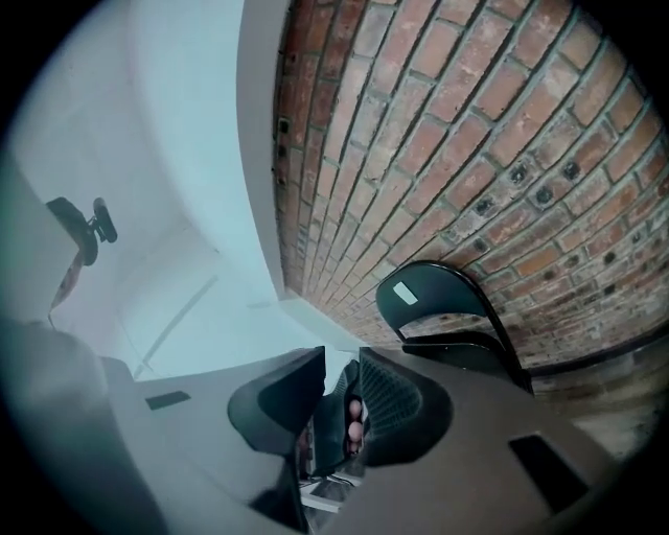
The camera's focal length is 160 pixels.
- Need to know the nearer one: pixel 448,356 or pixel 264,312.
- Pixel 448,356
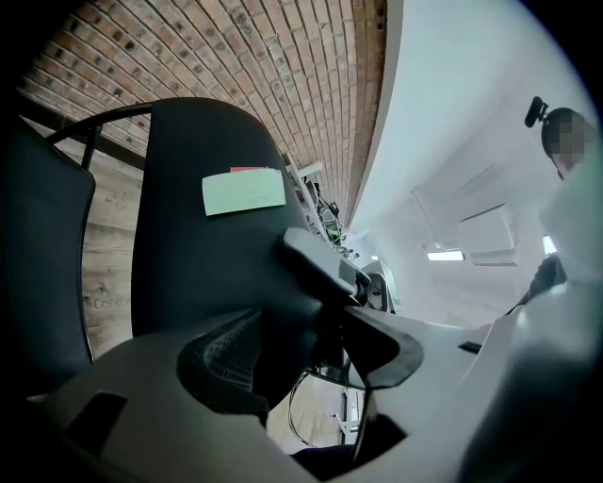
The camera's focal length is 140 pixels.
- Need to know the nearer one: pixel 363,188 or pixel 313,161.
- Pixel 313,161
